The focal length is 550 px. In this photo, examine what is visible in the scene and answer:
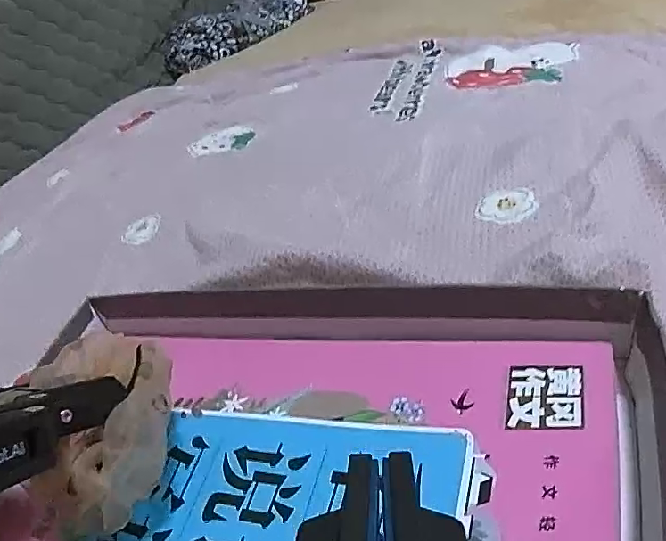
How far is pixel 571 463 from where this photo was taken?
179 mm

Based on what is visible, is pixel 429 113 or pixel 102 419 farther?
pixel 429 113

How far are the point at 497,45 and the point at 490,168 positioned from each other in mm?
338

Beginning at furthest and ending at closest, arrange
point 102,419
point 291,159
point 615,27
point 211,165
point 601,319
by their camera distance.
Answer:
point 615,27 > point 211,165 > point 291,159 > point 601,319 > point 102,419

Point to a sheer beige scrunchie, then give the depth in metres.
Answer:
[130, 446], 0.185 metres

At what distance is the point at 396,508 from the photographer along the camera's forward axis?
3.81 inches

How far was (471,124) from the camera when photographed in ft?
1.362

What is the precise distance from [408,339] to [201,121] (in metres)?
0.445

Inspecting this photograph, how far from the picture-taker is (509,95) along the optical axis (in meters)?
0.454

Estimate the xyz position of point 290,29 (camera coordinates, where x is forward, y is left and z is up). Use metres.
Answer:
(1.096, 0.099, 0.518)

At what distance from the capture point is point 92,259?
408mm

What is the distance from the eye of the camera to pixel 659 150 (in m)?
0.314

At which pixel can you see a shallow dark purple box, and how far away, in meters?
[652,383], 0.180 meters

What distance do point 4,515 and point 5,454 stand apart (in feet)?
0.496

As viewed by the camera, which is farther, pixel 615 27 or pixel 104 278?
pixel 615 27

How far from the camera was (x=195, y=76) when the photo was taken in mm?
947

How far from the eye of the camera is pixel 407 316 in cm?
25.0

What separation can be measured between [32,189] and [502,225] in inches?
21.73

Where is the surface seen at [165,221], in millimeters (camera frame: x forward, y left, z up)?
(416, 132, 40)
